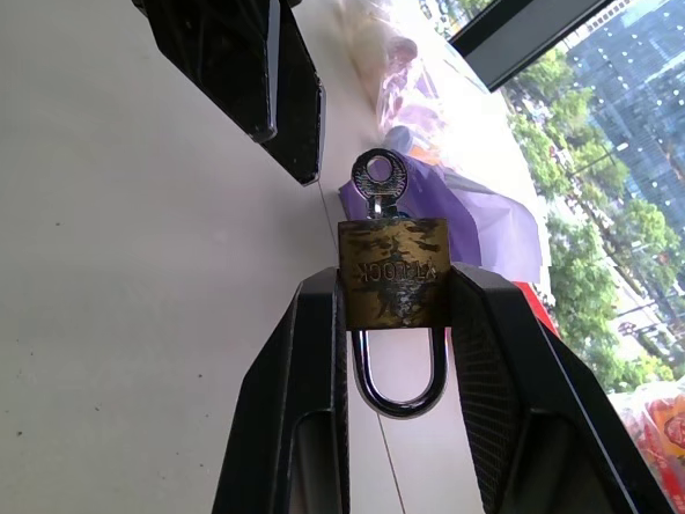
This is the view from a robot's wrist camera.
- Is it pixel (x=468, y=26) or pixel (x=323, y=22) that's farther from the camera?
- Pixel (x=468, y=26).
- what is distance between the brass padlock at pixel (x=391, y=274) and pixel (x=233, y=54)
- About 2.3 inches apart.
